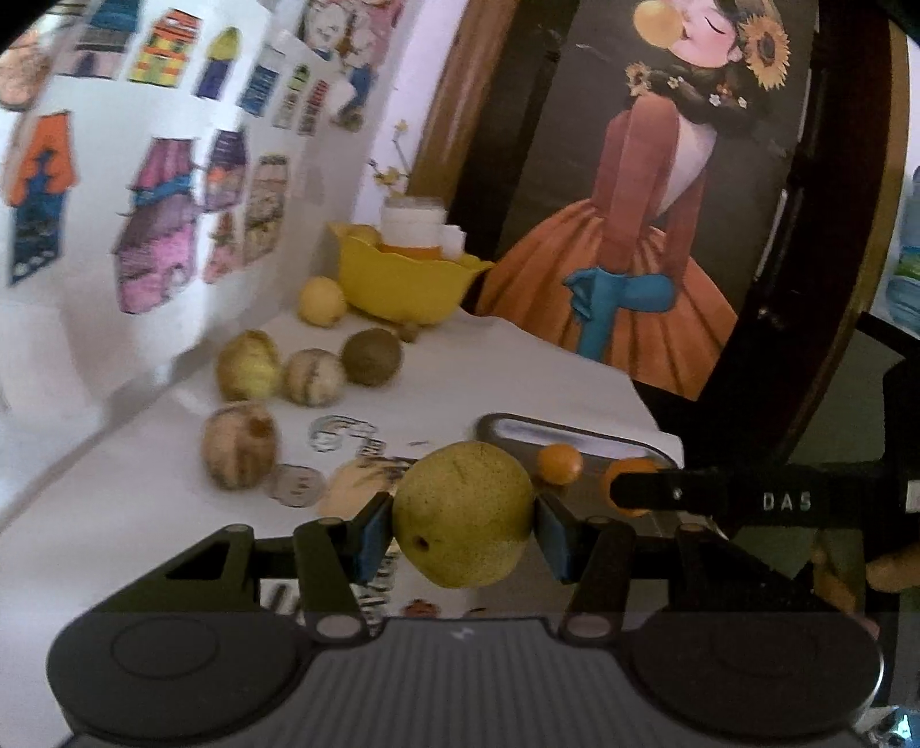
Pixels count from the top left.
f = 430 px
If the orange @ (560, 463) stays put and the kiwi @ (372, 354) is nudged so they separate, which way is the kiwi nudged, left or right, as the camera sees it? Left.
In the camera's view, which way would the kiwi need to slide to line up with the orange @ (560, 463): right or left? Right.
